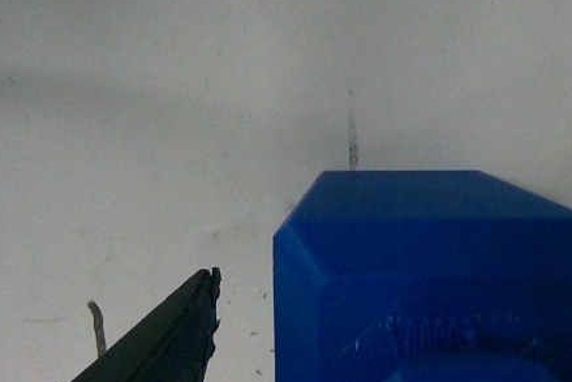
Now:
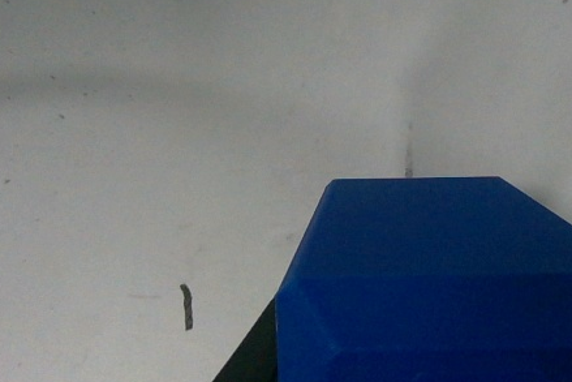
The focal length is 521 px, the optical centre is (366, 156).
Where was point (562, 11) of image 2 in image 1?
out of view
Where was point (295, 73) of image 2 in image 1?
[208, 38]
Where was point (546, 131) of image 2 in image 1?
[513, 87]
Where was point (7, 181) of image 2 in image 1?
out of view
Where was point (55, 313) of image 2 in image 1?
out of view
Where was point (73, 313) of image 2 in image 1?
out of view
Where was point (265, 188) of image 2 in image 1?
[181, 178]
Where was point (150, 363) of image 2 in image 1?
out of view
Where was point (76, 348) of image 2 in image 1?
out of view
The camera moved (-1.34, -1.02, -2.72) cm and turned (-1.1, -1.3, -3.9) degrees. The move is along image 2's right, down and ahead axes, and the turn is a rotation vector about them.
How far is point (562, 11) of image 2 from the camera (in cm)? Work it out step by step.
In image 1: out of view, so can't triangulate
Depth ≈ 16.1 cm
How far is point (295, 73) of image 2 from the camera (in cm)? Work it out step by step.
In image 1: (208, 38)
Lens distortion: small
With the camera's turn undone = (208, 38) rotated by (1.1, 1.3, 3.9) degrees = (229, 18)
Parallax in x = 229 - 295 = -66 px
Pixels from centre = 229 - 366 = -137 px
Depth = (focal length * move right - pixels from centre * move ahead) / parallax = (521 * (-1.34) - (-137) * (-2.72)) / (-66) = (-698.14 - 372.64) / (-66) = -1070.78 / (-66) = 16.2 cm
